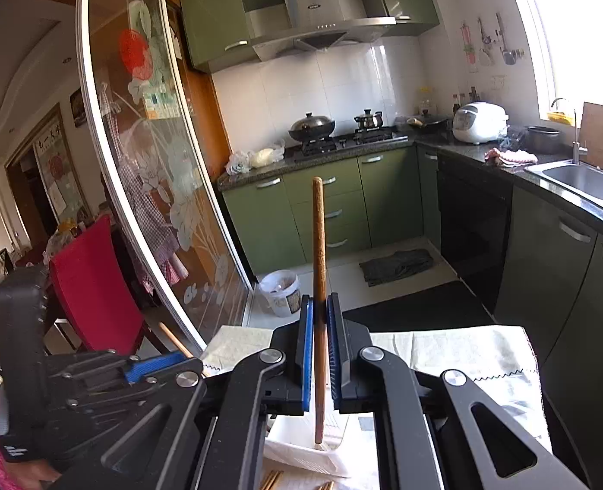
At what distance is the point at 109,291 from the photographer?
2.987ft

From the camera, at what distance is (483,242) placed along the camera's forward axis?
99.2 centimetres

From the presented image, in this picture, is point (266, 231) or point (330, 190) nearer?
point (330, 190)

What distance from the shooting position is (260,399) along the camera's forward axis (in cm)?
6.5

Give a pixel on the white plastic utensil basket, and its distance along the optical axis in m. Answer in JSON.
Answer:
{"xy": [300, 451], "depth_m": 0.166}

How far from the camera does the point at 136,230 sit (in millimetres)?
748

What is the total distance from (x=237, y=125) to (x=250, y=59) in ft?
1.780

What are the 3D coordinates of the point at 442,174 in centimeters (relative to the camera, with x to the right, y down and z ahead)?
(73.0, -36.6, 121.6)

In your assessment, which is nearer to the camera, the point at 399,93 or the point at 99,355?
the point at 99,355

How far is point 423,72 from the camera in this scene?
168.0cm

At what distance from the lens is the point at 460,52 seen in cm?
119.4

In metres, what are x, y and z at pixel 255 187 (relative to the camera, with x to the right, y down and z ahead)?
(-0.283, -0.351, 1.582)

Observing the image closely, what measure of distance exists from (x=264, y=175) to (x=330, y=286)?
818mm

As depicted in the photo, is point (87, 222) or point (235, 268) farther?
point (87, 222)

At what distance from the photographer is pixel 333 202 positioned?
1.647m

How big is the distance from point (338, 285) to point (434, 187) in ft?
2.816

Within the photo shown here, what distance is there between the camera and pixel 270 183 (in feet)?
5.151

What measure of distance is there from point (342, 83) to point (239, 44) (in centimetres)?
85.2
